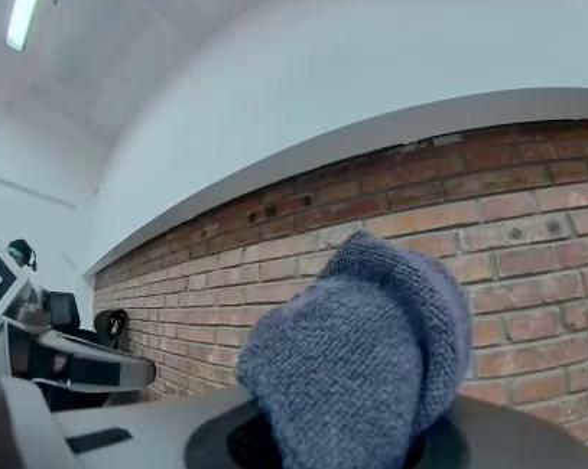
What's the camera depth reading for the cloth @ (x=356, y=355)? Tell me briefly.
Along the camera's viewing axis, the cloth @ (x=356, y=355) is 58 mm out.
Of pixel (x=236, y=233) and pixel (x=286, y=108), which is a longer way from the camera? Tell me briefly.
Depth comparison of pixel (x=236, y=233) and pixel (x=286, y=108): the farther is pixel (x=236, y=233).
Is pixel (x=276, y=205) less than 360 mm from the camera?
No
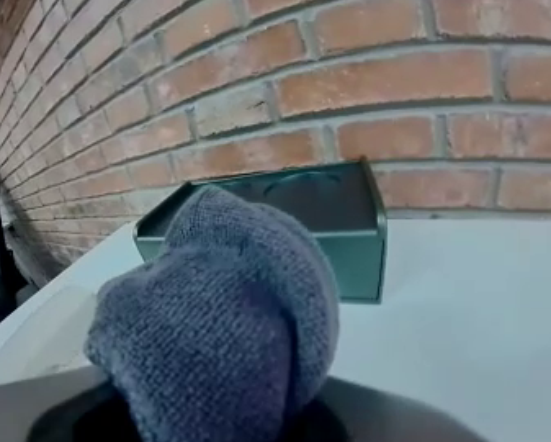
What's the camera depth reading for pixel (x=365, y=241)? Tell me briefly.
Along the camera's viewing axis, pixel (x=365, y=241) is 182 mm out.
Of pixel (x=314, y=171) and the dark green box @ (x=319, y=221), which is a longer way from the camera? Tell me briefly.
Depth comparison of pixel (x=314, y=171) and the dark green box @ (x=319, y=221): the farther is pixel (x=314, y=171).
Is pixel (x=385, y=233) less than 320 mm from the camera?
Yes
